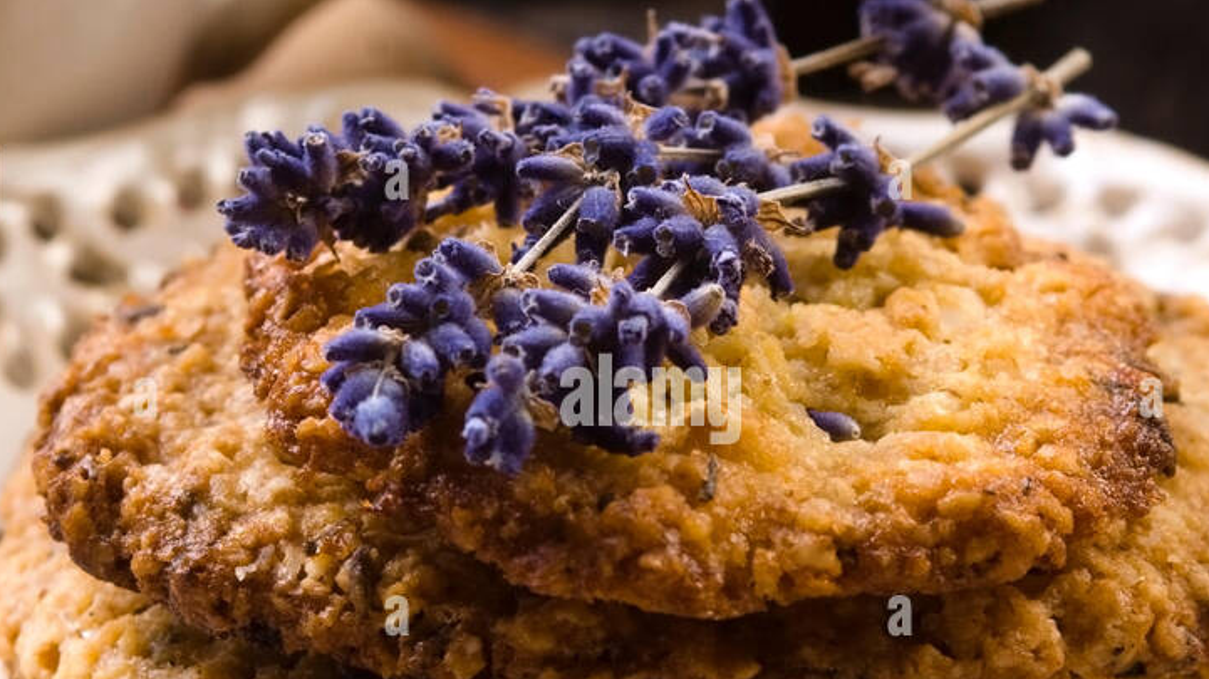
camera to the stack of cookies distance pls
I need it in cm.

23.9 centimetres.

